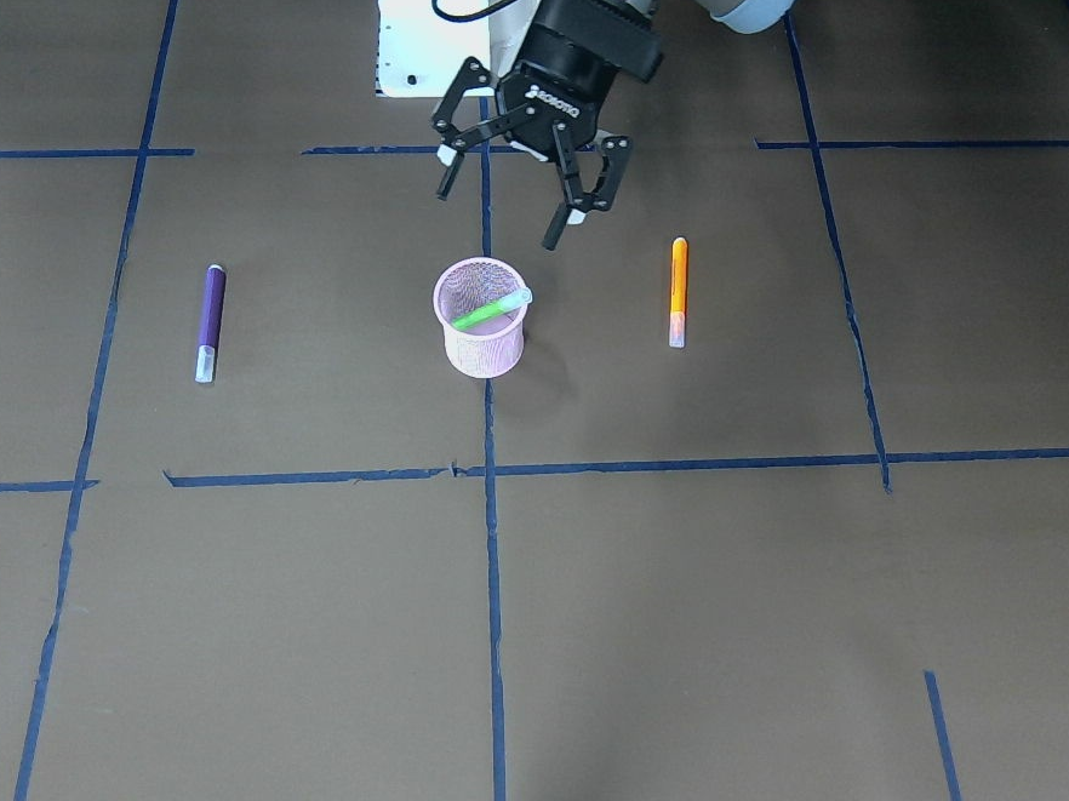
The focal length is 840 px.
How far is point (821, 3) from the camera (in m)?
1.121
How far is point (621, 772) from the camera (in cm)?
72.8
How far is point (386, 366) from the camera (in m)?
0.878
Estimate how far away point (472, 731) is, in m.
0.733
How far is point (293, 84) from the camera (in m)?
1.020
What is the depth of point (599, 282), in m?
0.929
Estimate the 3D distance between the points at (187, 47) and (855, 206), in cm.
83.5
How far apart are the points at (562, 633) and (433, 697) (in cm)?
12.9
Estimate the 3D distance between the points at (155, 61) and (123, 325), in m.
0.362
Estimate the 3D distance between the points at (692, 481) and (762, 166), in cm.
41.0
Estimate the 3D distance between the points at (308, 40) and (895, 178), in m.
0.744
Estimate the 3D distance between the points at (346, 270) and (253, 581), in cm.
34.0
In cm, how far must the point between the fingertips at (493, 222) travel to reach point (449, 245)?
29.3
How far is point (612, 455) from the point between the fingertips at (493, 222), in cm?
30.0
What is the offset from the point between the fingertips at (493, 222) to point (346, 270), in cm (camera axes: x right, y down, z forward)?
-18.0, 0.6, 26.7
